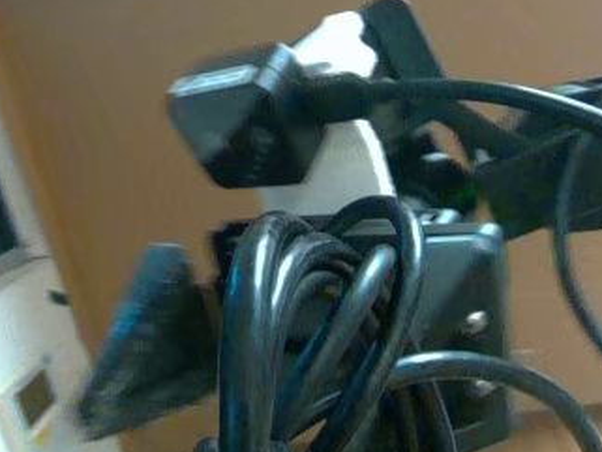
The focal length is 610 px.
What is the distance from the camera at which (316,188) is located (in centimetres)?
22.6

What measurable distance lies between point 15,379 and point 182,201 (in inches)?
12.86

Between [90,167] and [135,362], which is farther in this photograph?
[90,167]

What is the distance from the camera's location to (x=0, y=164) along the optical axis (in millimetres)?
886

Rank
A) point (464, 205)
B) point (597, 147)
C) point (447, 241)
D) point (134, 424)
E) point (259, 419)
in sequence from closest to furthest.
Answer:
point (259, 419), point (447, 241), point (134, 424), point (597, 147), point (464, 205)

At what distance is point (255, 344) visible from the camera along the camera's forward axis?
77 mm

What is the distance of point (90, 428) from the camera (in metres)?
0.19

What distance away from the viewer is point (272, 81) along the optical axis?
0.19 metres

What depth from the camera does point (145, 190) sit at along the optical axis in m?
0.87

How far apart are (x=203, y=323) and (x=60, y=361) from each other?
693 millimetres

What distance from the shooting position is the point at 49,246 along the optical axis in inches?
35.95

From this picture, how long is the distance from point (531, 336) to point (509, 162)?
2.168ft

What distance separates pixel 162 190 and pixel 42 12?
0.961 ft

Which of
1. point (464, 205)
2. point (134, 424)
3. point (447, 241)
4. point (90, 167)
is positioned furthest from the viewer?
point (90, 167)

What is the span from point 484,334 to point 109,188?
0.78 metres

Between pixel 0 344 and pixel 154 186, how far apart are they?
0.975 ft

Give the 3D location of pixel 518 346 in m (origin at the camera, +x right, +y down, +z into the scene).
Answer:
(0.300, 0.168, 0.862)

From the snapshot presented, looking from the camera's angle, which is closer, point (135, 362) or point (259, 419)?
point (259, 419)

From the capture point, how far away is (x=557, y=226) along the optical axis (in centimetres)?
26.2

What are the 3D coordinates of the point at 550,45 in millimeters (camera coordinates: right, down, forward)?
(298, -216, 768)

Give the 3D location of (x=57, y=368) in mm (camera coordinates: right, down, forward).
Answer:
(-349, 203, 834)

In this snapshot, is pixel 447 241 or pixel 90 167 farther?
pixel 90 167

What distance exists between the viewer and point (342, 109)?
20.5 centimetres
